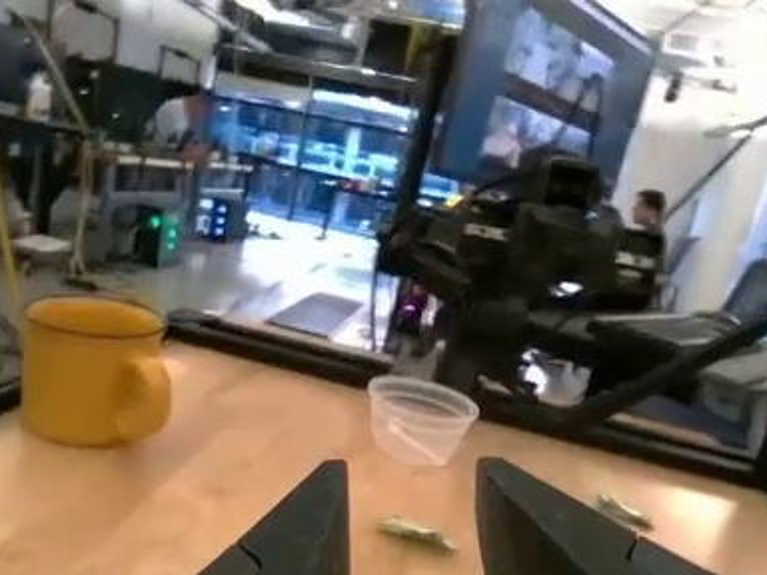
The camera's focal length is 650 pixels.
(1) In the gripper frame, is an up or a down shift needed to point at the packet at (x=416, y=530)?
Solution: To aim directly at the packet at (x=416, y=530), the end effector must shift, in its own frame, down.
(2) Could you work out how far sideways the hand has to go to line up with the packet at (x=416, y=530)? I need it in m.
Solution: Measured left/right from the fingertips, the packet at (x=416, y=530) sits 0.038 m right.
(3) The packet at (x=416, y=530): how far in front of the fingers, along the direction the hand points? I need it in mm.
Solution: Only counting the approach direction, the packet at (x=416, y=530) is forward of the fingertip plane by 309 mm.
